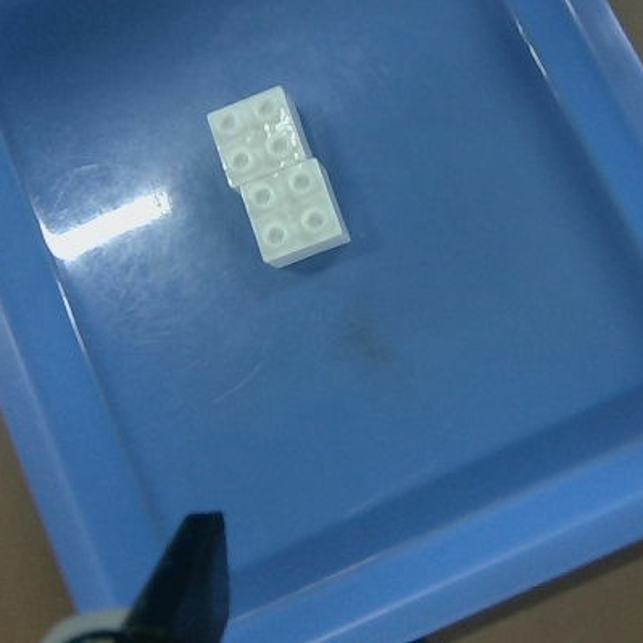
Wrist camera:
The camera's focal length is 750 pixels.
To aim directly at the block located at (x=289, y=203), the end effector must shift, in its own camera frame, up.
The lateral shift required before the jaws line up with the block located at (x=289, y=203) is 5.5 centimetres left.
The image puts the block located at (x=289, y=203) at a depth of 30.3 centimetres.
Along where the gripper points, the separation between its tips and the rectangular blue plastic tray located at (x=429, y=416) is 14.2 centimetres.
